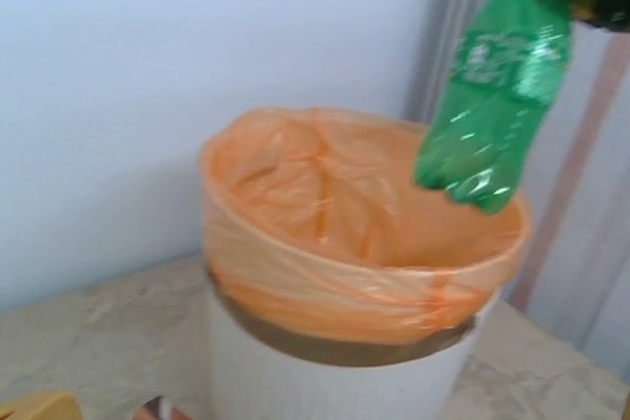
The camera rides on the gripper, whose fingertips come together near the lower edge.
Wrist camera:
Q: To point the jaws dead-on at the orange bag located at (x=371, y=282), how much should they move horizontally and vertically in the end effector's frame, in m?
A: In the gripper's own frame, pointing the fingers straight at the orange bag located at (x=371, y=282) calls for a shift of 0.015 m right and 0.112 m down.
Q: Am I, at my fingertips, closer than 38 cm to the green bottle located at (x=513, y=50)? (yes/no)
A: yes
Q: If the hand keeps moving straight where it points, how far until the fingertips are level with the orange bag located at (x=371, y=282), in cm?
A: 21.2 cm in the pointing direction.
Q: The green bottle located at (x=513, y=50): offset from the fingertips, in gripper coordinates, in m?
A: It's 0.088 m right, 0.024 m up and 0.228 m forward in the gripper's frame.
